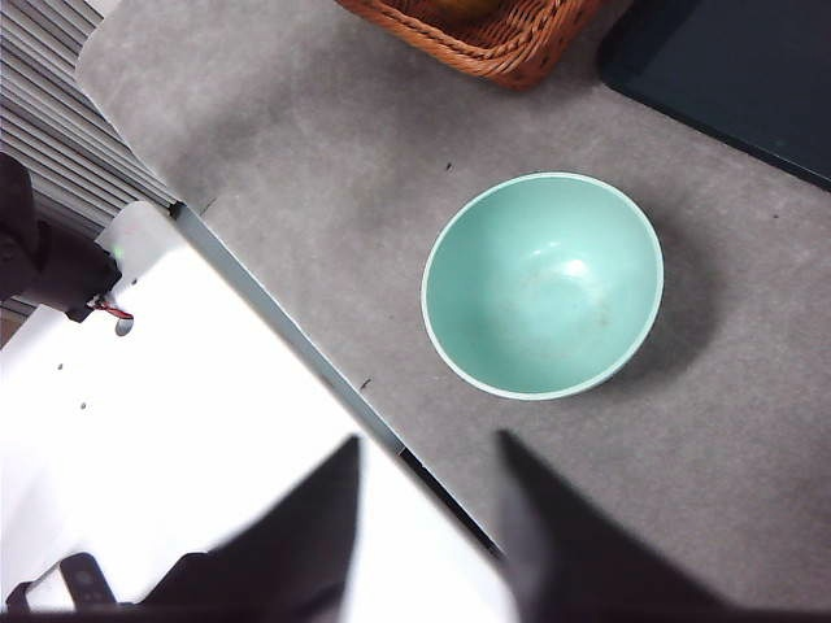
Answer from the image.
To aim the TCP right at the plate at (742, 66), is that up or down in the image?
Up
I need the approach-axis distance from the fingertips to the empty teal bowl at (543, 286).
219 millimetres
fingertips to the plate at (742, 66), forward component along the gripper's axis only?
259 millimetres
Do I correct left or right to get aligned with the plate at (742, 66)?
Right
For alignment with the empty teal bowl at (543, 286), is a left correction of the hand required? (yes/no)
No
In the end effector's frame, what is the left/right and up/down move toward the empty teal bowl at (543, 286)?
Right by 68 millimetres, down by 39 millimetres
